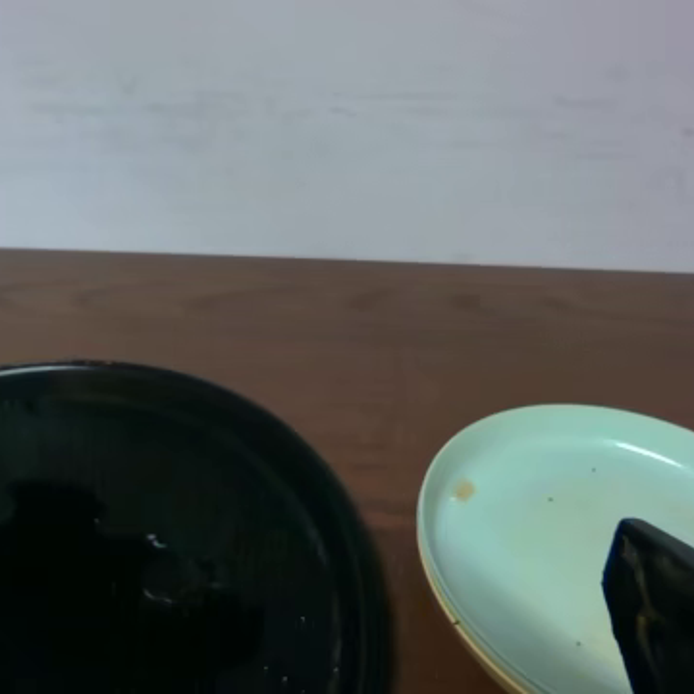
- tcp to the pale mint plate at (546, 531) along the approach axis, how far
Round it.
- 0.17 meters
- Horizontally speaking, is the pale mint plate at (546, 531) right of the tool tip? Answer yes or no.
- yes
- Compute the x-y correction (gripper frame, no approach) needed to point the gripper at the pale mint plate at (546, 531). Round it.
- right: 0.12 meters; down: 0.14 meters
